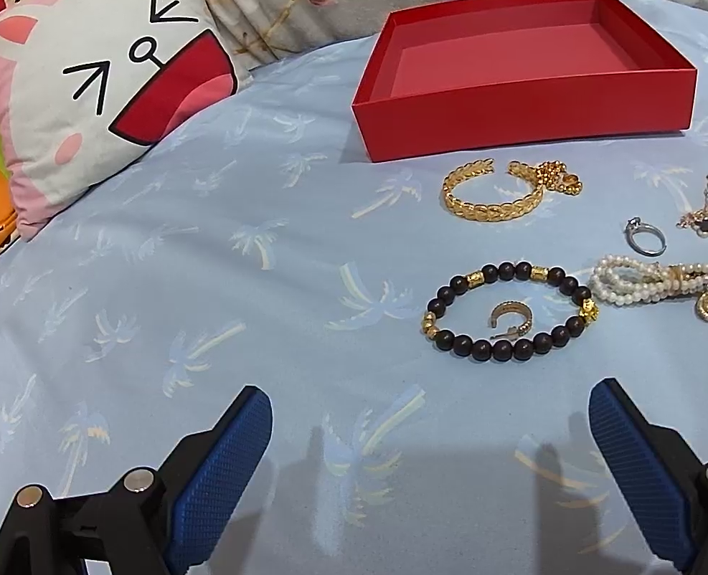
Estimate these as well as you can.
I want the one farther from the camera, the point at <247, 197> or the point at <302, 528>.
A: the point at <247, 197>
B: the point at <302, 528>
A
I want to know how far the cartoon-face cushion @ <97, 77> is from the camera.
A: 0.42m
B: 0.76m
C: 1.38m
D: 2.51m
A
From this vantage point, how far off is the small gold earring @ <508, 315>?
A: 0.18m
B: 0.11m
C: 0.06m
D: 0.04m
A
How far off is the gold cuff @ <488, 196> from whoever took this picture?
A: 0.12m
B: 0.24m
B
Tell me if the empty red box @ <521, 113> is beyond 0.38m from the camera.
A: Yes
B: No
B
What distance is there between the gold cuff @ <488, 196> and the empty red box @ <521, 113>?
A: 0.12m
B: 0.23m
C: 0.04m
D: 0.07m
D
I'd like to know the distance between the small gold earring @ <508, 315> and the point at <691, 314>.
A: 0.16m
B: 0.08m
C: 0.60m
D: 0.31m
B
